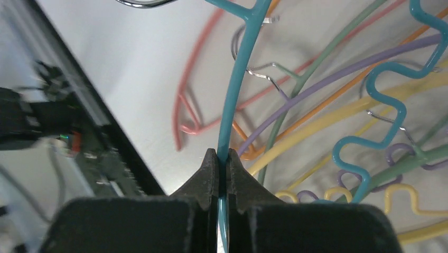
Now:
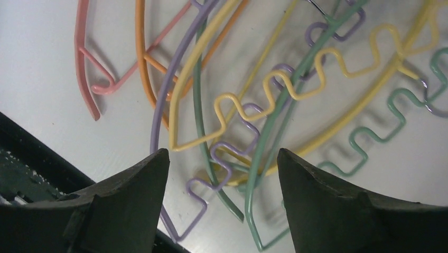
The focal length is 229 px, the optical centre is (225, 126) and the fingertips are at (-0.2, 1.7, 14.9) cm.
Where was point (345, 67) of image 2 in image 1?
[417, 204]
